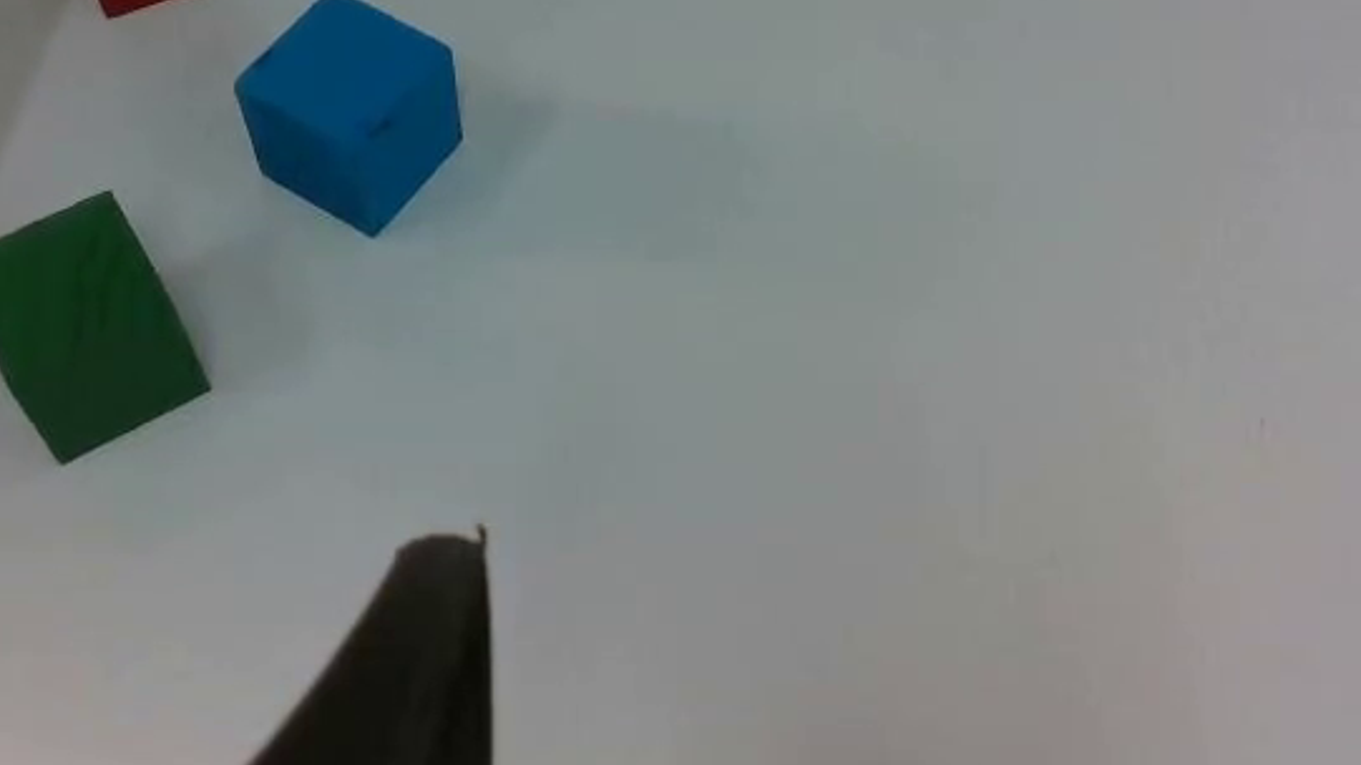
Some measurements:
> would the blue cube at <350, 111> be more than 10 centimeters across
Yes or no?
no
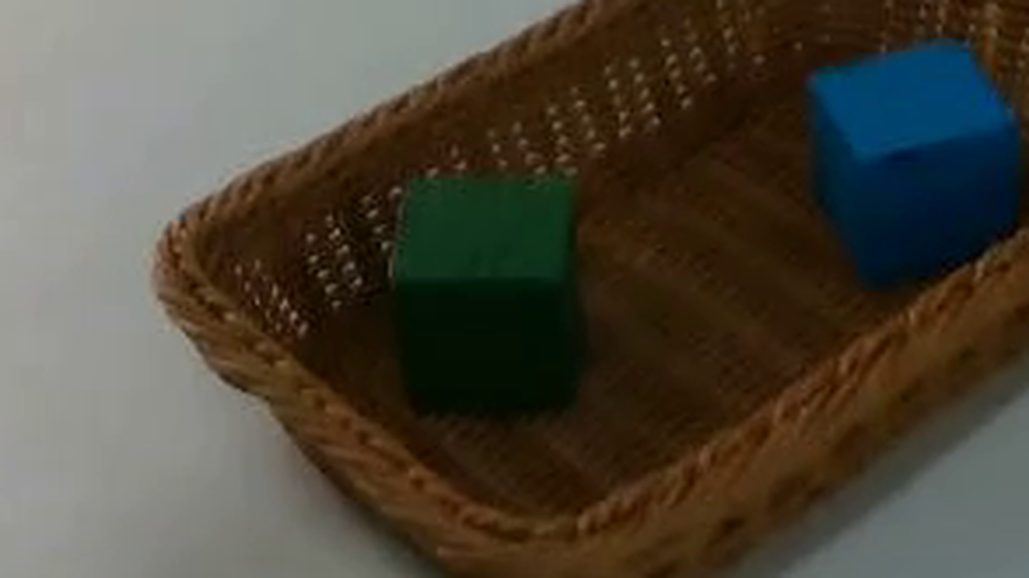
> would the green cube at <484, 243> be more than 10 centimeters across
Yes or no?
no
